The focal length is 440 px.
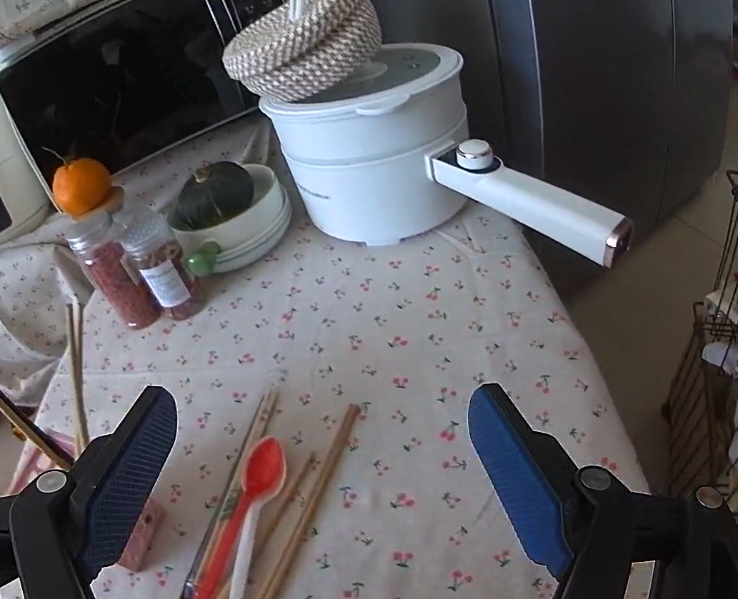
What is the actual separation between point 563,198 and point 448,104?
16.1 centimetres

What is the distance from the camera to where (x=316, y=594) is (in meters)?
0.251

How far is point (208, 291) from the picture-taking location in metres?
0.514

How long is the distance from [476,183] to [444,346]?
0.496ft

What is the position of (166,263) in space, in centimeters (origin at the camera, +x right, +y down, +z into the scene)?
(-21.7, -3.7, 43.6)

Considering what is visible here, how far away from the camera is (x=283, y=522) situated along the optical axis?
0.975 ft

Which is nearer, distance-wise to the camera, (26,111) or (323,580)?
(323,580)

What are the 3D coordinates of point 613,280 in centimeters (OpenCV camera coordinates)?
(48.5, -3.0, 77.6)

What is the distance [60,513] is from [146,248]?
408 millimetres

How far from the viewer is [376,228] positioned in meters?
0.485

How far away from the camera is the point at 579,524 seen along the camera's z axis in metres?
0.069

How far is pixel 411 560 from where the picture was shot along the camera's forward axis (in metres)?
0.260

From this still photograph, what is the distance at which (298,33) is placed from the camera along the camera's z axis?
338 mm

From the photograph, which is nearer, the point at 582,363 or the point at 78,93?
the point at 582,363

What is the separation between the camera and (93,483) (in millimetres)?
70

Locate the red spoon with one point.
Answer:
(261, 475)

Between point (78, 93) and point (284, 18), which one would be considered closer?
point (284, 18)

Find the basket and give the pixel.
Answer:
(140,540)

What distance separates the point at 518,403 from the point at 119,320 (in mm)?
481
